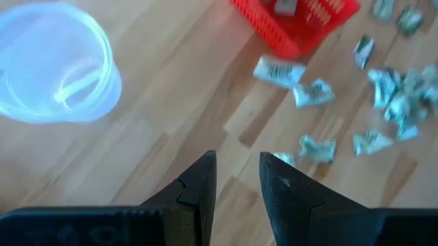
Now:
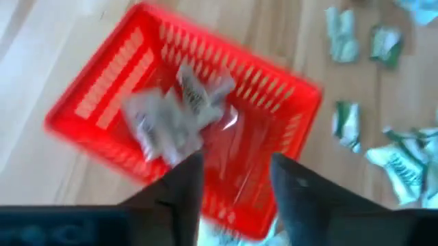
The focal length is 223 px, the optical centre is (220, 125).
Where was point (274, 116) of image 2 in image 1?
[324, 25]
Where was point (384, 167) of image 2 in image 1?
[375, 80]
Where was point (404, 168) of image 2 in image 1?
[385, 84]
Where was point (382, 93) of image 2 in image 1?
[394, 46]
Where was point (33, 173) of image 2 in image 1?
out of view
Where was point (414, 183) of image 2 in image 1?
[387, 94]
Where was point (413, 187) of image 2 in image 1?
[385, 96]
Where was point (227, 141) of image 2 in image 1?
[291, 26]
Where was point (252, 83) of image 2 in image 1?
out of view
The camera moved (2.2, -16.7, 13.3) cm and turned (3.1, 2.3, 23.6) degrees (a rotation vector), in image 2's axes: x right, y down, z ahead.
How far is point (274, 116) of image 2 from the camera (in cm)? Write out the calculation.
In image 1: (324, 25)
Lens distortion: small
Without the rotation = (324, 25) rotated by (-3.1, -2.3, -23.6) degrees = (267, 10)
Parallax in y = 10 - 116 = -106 px
Pixels from centre = 10 - 125 = -115 px
Depth = (focal length * move down - pixels from centre * move ahead) / parallax = (223 * (-16.7) - (-115) * 13.3) / (-106) = (-3724.1 - (-1529.5)) / (-106) = -2194.6 / (-106) = 20.7 cm
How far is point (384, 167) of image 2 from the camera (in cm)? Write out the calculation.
In image 1: (375, 80)
Lens distortion: small
Without the rotation = (375, 80) rotated by (-3.1, -2.3, -23.6) degrees = (333, 39)
Parallax in y = 39 - 167 = -128 px
Pixels from centre = 39 - 125 = -86 px
Depth = (focal length * move down - pixels from centre * move ahead) / parallax = (223 * (-16.7) - (-86) * 13.3) / (-128) = (-3724.1 - (-1143.8)) / (-128) = -2580.3 / (-128) = 20.2 cm
